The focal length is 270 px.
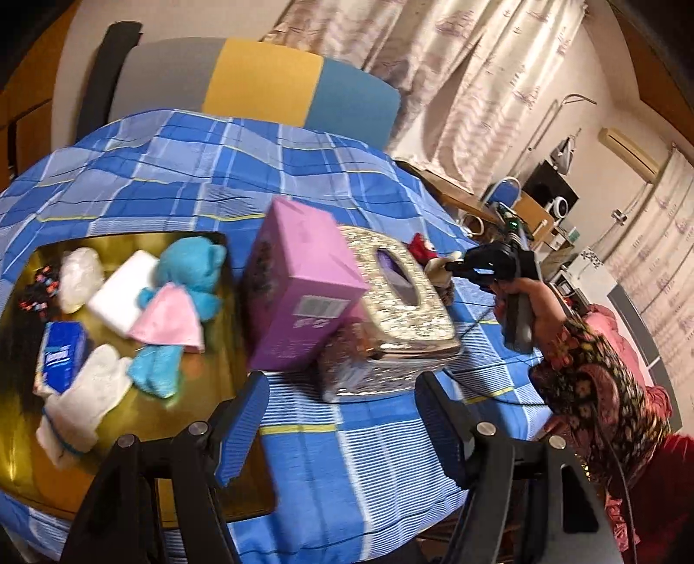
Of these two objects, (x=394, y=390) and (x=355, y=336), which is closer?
(x=355, y=336)

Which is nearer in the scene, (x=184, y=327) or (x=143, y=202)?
(x=184, y=327)

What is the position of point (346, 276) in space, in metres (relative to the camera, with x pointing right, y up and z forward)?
(0.004, 0.018, 0.182)

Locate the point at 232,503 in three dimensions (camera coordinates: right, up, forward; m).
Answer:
(-0.083, -0.154, 0.149)

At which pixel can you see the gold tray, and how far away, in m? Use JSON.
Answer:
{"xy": [217, 339], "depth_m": 0.241}

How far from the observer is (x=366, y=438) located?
0.235 meters

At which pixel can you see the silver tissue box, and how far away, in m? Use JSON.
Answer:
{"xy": [404, 304], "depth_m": 0.228}

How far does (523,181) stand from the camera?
5.866 ft

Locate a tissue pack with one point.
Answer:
[61, 356]

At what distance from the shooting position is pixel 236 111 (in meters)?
0.694

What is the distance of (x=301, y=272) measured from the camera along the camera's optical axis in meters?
0.161

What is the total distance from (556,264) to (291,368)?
3.093 meters

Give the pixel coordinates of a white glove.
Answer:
[87,404]

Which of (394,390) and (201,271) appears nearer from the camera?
(201,271)

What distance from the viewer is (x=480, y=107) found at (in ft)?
3.356

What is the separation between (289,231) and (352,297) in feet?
0.216

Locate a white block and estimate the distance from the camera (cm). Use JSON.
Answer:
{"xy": [122, 295], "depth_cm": 19.7}

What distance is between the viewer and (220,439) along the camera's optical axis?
0.071 meters

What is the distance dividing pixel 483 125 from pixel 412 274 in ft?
4.833

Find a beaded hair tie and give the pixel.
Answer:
[39, 291]

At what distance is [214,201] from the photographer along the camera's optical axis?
391mm

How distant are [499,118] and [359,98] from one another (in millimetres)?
910

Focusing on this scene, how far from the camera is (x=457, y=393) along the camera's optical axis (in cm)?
31.2
